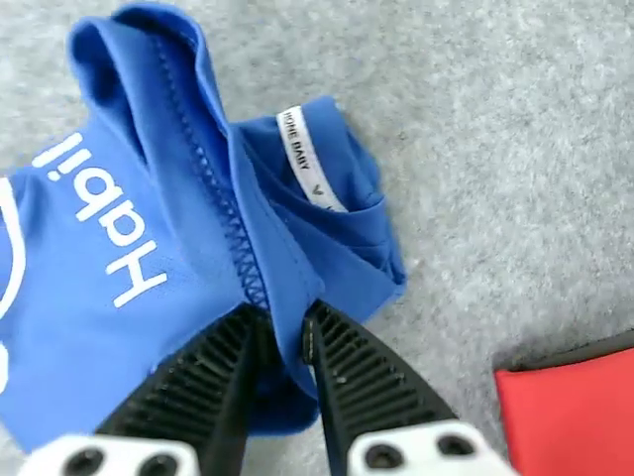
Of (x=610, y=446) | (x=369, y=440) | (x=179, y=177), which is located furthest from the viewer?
(x=610, y=446)

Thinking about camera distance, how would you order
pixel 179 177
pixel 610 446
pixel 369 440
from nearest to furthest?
pixel 369 440 → pixel 179 177 → pixel 610 446

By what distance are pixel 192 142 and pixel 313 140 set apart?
7.0 centimetres

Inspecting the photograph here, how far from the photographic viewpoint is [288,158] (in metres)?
0.19

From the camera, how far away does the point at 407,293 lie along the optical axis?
0.724ft

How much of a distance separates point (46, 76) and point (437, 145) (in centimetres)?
19.0

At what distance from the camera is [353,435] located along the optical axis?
0.258 feet

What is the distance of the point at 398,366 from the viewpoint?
0.308 ft

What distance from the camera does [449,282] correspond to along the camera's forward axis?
0.22 metres

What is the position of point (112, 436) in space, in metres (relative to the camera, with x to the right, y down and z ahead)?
(-0.032, 0.034, 0.076)

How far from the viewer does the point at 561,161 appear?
9.11 inches

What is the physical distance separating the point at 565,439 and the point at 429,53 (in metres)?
0.19

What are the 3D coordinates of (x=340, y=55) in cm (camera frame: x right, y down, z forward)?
(1.7, -8.6, 21.9)

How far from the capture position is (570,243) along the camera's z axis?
0.23m

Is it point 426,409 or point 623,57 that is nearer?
point 426,409

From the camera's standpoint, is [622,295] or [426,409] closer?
[426,409]

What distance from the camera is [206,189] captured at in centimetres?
13.1

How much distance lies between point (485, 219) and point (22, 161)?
22.5 cm

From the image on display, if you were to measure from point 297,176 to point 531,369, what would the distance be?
5.85 inches

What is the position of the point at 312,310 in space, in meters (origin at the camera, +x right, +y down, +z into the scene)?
(0.002, 0.021, 0.123)

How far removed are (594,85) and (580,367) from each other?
144 mm

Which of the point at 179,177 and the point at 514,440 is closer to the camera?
the point at 179,177

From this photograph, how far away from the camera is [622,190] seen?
0.23m
